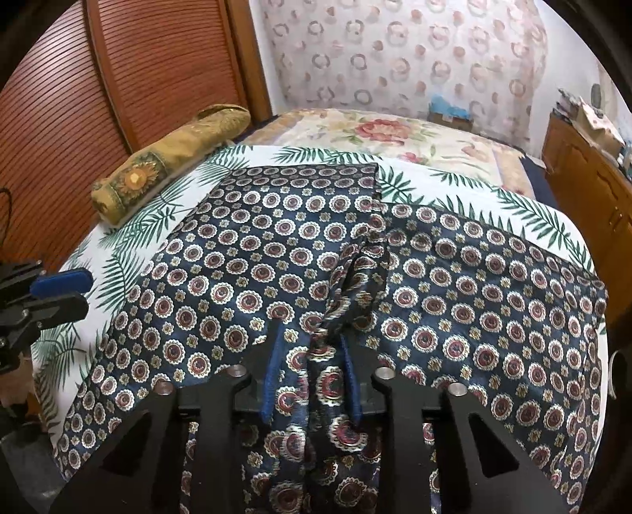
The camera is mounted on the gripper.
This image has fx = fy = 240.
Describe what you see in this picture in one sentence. A dark garment with a round medallion print is spread out on a bed with a white leaf-patterned sheet, with a rolled yellow-gold cloth and wooden furniture around it and black gripper fingers in the foreground.
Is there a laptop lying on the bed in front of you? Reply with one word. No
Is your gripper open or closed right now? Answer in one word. Open
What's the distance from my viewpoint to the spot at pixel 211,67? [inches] Approximately 31.5in.
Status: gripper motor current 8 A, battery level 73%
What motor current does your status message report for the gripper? 8 A
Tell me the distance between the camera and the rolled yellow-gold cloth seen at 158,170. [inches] Approximately 10.9in.
